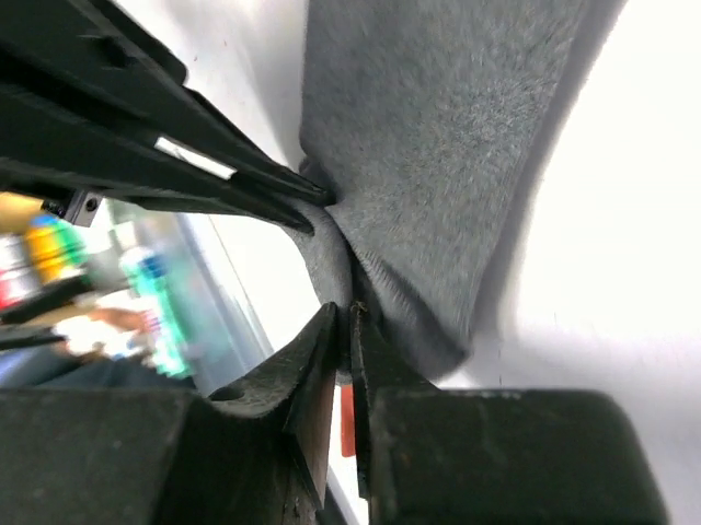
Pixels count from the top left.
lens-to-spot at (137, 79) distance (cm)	11.9
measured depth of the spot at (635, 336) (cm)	9.3
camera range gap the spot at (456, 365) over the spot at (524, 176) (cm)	3.5
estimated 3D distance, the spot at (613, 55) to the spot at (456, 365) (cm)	9.3
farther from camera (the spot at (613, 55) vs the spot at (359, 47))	spot at (359, 47)
